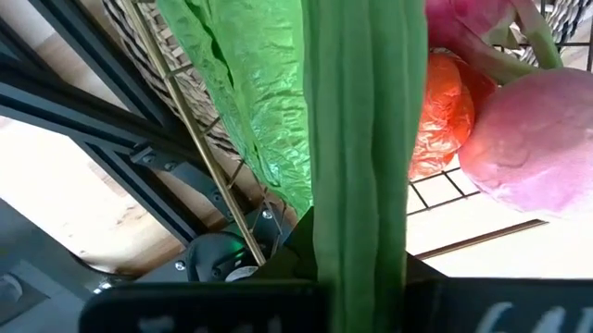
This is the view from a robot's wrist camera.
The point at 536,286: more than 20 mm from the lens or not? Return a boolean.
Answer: true
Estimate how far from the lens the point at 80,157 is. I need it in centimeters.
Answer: 26.5 cm
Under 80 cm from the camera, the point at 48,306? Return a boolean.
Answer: true
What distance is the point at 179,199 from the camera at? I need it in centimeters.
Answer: 28.9 cm
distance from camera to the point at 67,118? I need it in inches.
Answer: 6.3 in
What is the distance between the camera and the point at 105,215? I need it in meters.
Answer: 0.293 m
